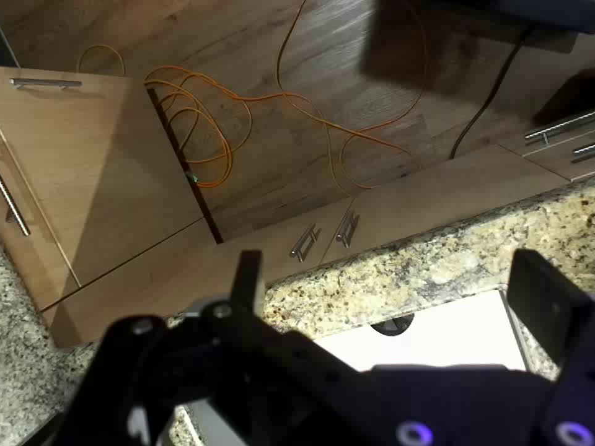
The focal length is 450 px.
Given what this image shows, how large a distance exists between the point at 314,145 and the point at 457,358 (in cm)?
85.0

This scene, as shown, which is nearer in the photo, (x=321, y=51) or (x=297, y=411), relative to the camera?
(x=297, y=411)

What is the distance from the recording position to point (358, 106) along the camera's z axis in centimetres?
138.4

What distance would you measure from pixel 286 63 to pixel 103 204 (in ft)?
2.284

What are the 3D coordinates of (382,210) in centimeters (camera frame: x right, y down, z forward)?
(17.0, -2.4, 90.3)

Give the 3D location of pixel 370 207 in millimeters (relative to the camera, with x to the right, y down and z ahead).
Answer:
(161, -33, 1001)

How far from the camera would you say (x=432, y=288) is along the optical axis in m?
0.588

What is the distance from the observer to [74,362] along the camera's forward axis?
763 millimetres

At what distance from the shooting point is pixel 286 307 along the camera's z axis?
0.642 meters

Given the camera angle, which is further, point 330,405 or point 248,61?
point 248,61

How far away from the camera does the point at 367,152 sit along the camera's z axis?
1.413 m

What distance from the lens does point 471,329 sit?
756mm

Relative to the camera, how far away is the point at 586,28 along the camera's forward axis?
1136mm

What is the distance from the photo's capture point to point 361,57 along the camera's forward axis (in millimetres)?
1346

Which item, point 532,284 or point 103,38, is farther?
point 103,38

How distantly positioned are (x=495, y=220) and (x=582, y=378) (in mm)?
505

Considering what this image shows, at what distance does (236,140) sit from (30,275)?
0.813m
